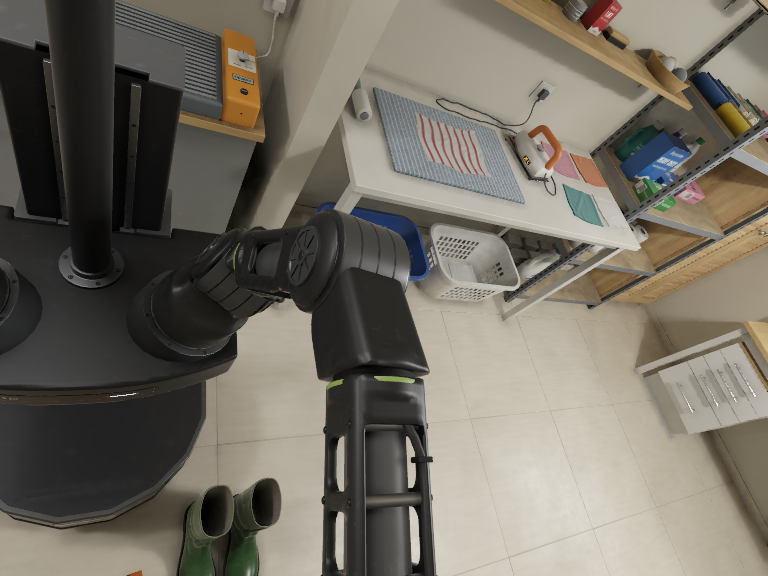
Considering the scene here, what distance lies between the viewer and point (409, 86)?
1.698 m

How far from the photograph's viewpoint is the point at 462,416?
214.3 cm

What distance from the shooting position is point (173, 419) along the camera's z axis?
129.7cm

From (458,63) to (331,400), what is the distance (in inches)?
66.96

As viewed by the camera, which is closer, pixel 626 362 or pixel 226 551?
pixel 226 551

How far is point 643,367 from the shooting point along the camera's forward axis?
118.96 inches

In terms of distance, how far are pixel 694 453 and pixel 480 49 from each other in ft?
9.813

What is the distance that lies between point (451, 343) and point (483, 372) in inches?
9.41

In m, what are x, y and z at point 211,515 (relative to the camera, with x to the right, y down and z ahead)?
(-0.547, 0.721, 1.364)

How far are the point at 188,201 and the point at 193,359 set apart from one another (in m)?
0.979

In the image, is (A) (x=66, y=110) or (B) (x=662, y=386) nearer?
(A) (x=66, y=110)

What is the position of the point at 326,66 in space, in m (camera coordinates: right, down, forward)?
(-0.151, -0.581, 1.128)

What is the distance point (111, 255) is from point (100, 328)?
4.91 inches

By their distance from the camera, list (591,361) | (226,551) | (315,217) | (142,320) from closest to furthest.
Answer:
(315,217) < (142,320) < (226,551) < (591,361)

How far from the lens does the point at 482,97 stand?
1.844 m

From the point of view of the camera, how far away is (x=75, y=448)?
3.780 ft

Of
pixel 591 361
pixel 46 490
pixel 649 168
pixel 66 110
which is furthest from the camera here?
pixel 591 361

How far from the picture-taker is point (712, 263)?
9.869ft

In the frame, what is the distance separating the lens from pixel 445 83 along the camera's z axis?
68.73 inches

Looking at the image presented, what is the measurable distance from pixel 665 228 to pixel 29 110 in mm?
3213

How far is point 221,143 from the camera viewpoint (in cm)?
131.5

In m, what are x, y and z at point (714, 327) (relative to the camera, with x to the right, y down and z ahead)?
(2.442, 0.292, 3.177)
